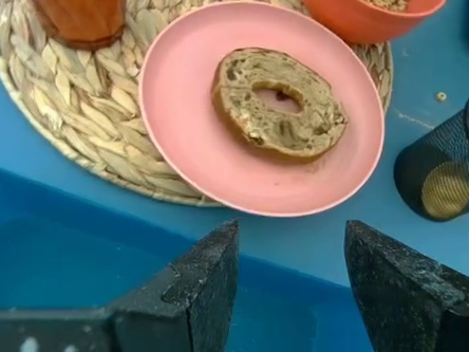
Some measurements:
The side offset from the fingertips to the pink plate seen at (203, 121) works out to 2.4 inches to the left.
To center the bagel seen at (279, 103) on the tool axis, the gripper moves 0.0 inches to the left and 0.5 inches up.
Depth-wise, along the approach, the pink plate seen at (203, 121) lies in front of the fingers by 6.8 inches.
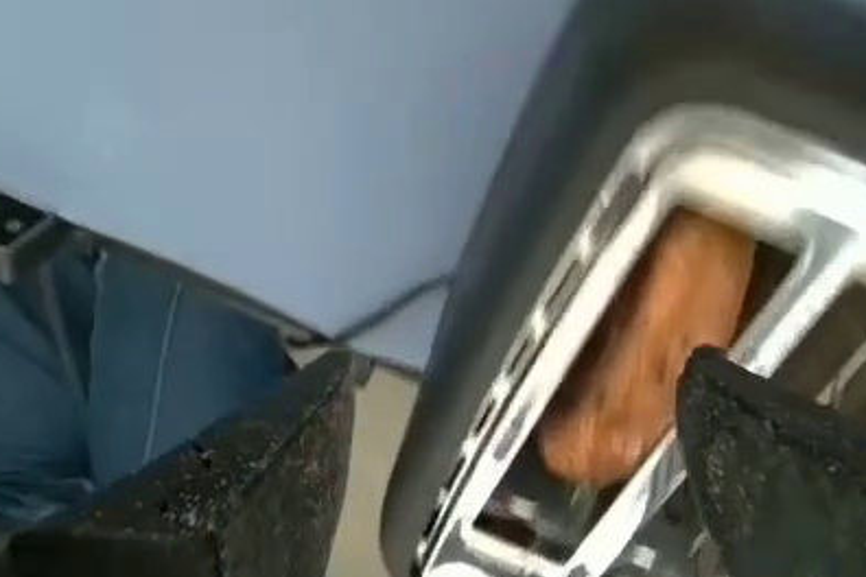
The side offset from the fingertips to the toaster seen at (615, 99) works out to 1.2 inches to the right.
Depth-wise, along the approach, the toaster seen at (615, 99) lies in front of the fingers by 3.0 inches.
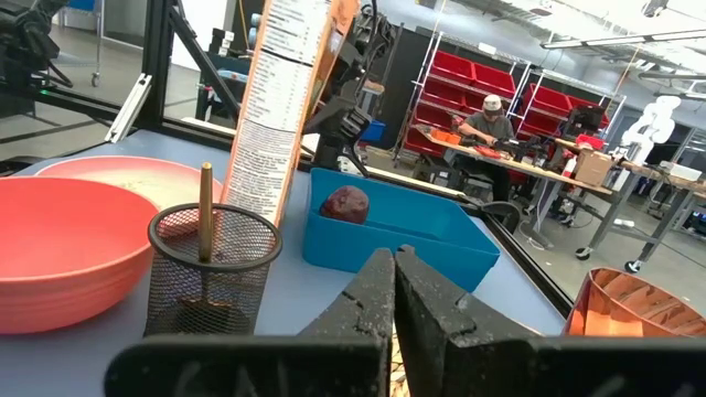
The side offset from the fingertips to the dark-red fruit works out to 0.8 inches to the left.
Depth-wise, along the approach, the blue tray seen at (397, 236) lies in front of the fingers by 11.3 inches.
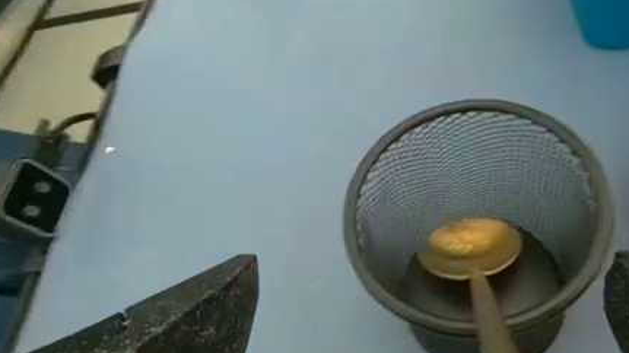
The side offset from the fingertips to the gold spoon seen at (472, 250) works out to 1.2 inches to the right.
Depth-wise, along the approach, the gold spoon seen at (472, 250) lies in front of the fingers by 4.0 inches.
